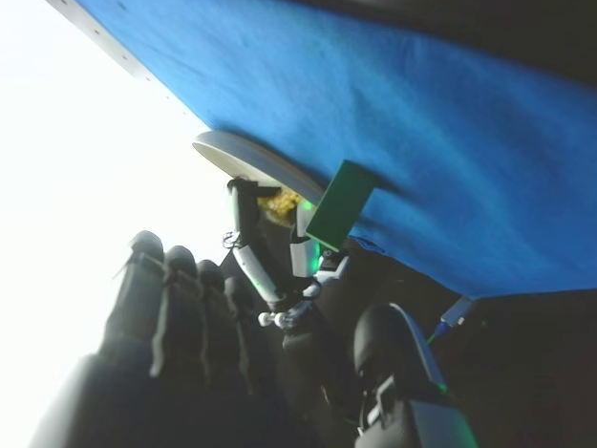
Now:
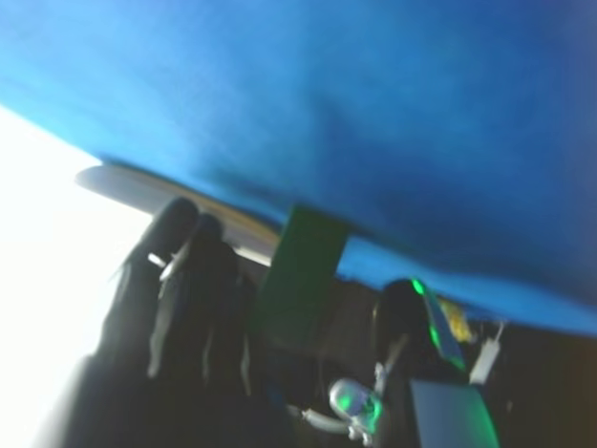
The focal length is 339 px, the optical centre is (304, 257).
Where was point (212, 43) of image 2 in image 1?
[288, 53]
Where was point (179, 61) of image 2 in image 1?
[273, 59]
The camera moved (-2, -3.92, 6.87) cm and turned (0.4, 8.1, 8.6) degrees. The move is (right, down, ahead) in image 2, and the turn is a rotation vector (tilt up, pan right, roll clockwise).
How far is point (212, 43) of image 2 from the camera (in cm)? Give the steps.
Same point in image 1: (288, 53)
Lens distortion: too large to triangulate
Depth by eye ≈ 4.5 cm
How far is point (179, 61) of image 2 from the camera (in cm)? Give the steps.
Same point in image 1: (273, 59)
Lens distortion: too large to triangulate
Depth by eye ≈ 5.3 cm
